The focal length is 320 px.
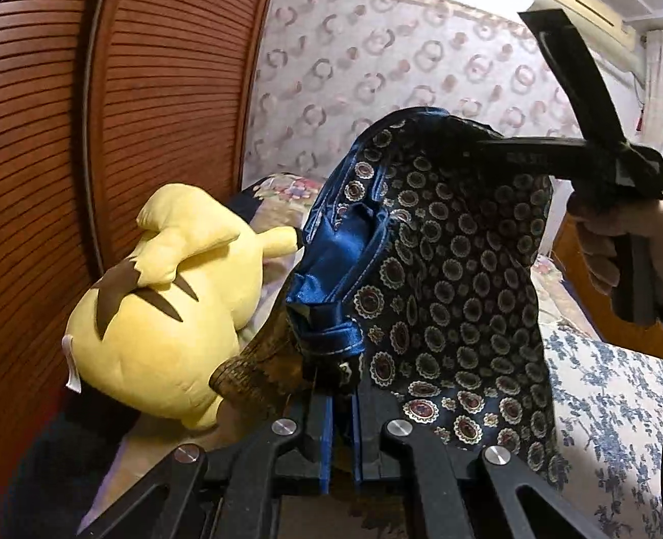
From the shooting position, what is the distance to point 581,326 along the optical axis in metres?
0.873

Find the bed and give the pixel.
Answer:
(621, 406)

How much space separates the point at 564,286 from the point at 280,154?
1790 mm

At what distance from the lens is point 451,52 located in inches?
58.05

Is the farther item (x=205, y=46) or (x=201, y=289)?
(x=205, y=46)

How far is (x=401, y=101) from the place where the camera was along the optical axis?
1687mm

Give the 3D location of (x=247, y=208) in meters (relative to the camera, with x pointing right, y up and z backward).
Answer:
(-0.272, 0.199, -0.993)

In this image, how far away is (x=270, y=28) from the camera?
153.2 centimetres

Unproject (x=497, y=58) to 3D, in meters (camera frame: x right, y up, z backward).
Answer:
(0.999, 1.326, -1.421)

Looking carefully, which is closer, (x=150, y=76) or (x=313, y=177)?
(x=150, y=76)

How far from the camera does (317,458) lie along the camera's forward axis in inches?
2.67

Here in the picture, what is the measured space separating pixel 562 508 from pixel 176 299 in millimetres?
411

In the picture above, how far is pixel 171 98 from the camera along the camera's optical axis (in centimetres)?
59.8

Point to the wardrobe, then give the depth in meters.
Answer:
[95, 150], 0.420 meters

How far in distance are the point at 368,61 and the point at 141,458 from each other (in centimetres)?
203.0

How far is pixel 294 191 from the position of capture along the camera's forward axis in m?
1.215

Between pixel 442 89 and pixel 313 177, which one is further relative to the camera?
pixel 313 177

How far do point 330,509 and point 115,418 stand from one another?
374 mm

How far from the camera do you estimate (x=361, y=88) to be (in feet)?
5.512

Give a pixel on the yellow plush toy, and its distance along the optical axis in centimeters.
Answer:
(162,304), 34.3 centimeters
